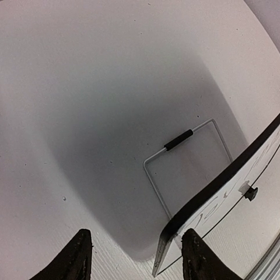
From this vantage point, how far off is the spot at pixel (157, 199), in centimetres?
27.3 centimetres, roughly.
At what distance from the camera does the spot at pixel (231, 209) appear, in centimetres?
I'd estimate 31.2 centimetres.
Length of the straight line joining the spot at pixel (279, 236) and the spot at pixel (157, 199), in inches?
Close to 13.9 inches.
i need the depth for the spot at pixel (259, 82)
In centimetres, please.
That's 42.8 centimetres.
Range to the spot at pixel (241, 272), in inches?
11.8 inches, roughly.
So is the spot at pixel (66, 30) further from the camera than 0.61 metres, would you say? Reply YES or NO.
NO
